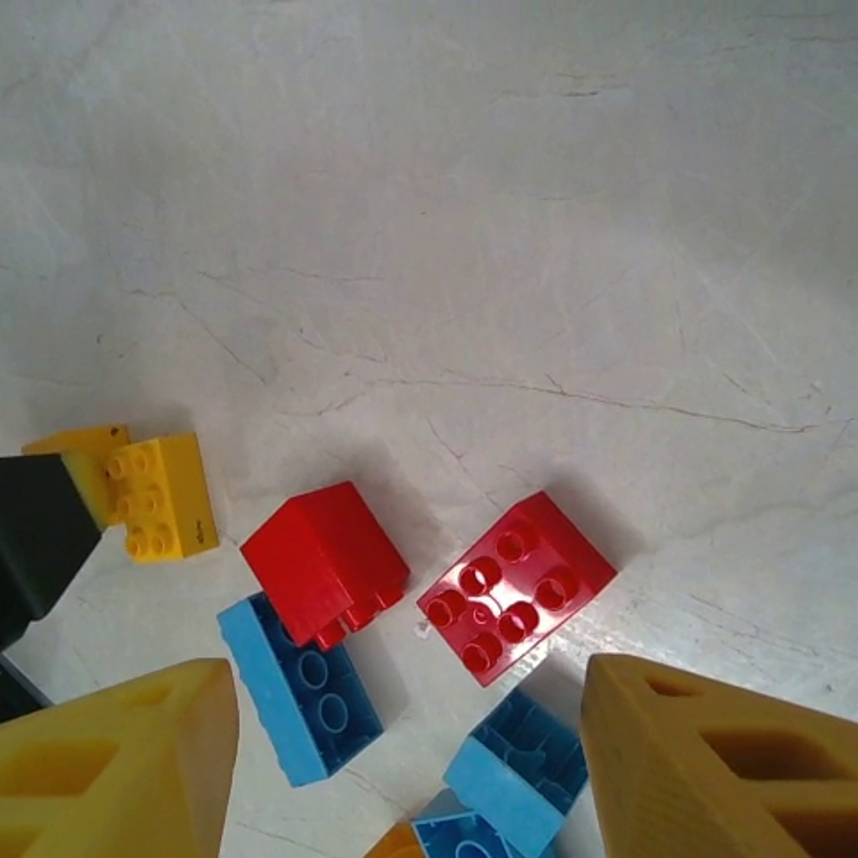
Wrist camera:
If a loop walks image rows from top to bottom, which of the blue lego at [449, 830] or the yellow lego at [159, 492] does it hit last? The blue lego
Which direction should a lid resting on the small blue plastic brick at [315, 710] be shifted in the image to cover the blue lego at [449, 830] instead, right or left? Right
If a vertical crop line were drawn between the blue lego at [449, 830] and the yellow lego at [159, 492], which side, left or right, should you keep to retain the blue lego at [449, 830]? Right
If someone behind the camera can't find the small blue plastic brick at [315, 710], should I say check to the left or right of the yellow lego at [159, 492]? Right
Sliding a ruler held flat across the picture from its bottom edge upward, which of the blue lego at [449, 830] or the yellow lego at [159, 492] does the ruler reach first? The blue lego
